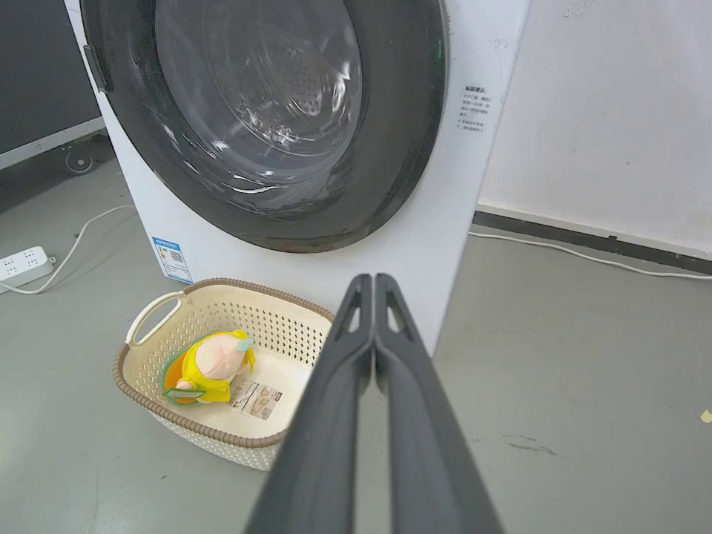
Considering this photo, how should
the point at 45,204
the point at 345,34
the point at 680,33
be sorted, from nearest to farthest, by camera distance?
1. the point at 345,34
2. the point at 680,33
3. the point at 45,204

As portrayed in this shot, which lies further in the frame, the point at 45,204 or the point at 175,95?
the point at 45,204

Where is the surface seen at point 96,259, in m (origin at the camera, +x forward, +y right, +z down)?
(0.925, -0.656, -0.020)

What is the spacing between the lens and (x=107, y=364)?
2.238ft

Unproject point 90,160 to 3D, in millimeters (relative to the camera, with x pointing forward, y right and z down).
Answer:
(1285, -939, -378)

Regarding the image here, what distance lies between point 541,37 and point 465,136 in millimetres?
564

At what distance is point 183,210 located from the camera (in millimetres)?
660

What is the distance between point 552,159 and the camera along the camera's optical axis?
0.90m

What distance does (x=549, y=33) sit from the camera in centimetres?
75.0

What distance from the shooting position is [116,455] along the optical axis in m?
0.56

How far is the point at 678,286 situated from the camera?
0.88m

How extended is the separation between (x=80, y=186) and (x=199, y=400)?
3.447 feet

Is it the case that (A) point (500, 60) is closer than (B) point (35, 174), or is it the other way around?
(A) point (500, 60)

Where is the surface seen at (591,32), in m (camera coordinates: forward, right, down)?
(0.721, 0.489, -0.488)

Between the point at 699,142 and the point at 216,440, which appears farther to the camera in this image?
the point at 699,142

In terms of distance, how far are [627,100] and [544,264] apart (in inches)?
16.36

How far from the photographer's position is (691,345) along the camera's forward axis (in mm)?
745

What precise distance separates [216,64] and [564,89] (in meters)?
0.74

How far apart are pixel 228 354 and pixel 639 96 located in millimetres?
972

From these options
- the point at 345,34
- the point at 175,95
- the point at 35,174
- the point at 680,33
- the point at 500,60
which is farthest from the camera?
the point at 35,174

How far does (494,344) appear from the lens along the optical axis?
745mm

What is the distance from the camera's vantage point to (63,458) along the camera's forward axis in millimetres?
554

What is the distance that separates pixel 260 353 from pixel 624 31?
0.97m
